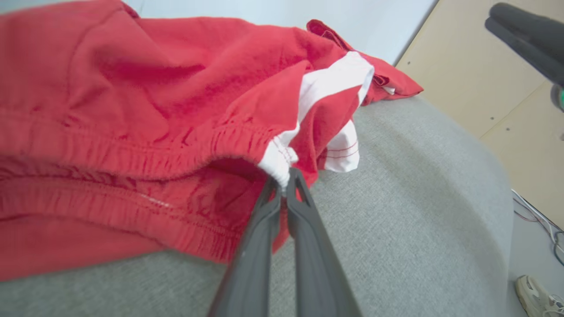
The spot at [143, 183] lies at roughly 10cm from the camera.
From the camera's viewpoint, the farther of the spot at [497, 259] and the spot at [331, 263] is the spot at [497, 259].
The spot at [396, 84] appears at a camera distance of 31cm.
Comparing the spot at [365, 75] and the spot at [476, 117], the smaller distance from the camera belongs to the spot at [365, 75].
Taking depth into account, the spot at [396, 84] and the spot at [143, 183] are 34cm apart.
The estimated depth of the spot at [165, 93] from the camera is 12cm.
